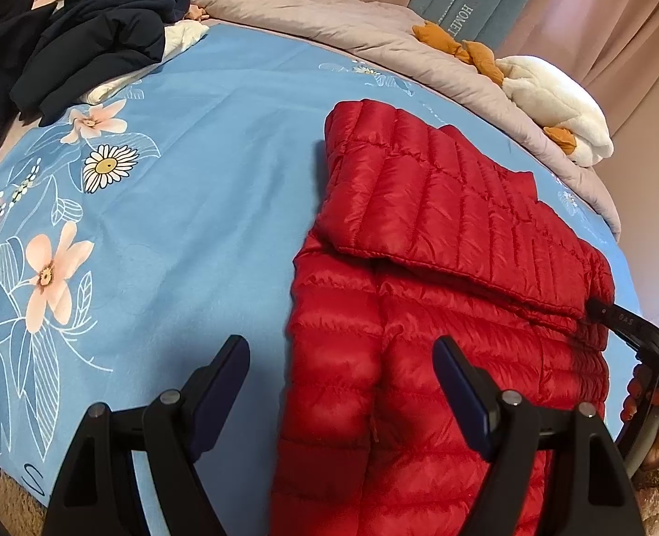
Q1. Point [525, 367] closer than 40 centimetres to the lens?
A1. Yes

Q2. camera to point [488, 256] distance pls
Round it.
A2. 19 centimetres

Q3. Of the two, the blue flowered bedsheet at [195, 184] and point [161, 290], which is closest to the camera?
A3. Point [161, 290]

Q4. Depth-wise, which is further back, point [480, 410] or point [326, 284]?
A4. Point [326, 284]

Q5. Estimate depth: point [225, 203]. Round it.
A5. 21 centimetres

